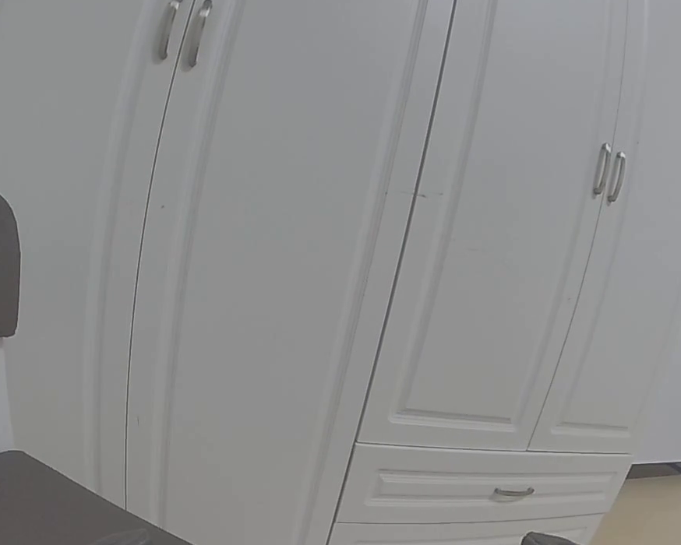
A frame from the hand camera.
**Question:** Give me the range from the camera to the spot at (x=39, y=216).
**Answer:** The distance from the camera to the spot at (x=39, y=216) is 0.525 metres.

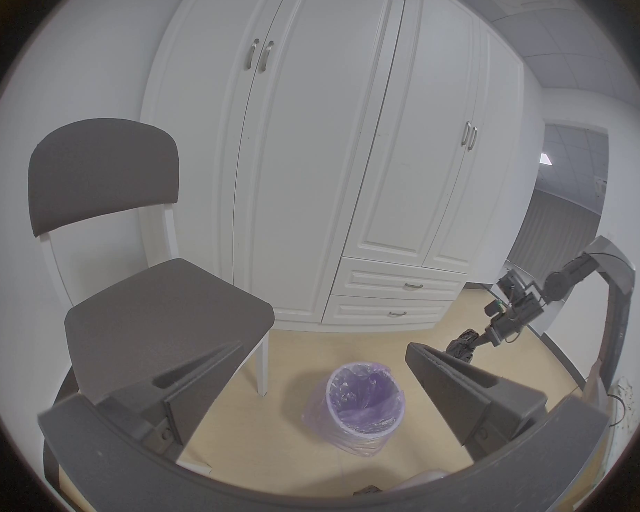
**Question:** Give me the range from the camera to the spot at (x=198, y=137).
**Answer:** The distance from the camera to the spot at (x=198, y=137) is 0.421 metres.

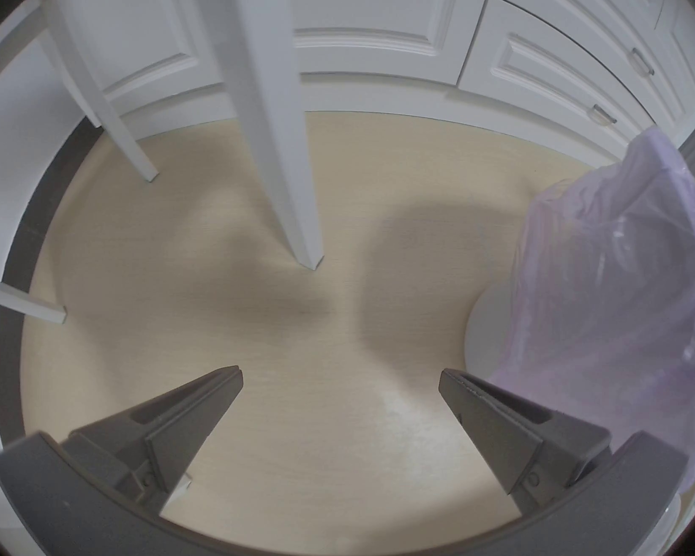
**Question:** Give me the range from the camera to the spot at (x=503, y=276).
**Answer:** The distance from the camera to the spot at (x=503, y=276) is 0.273 metres.

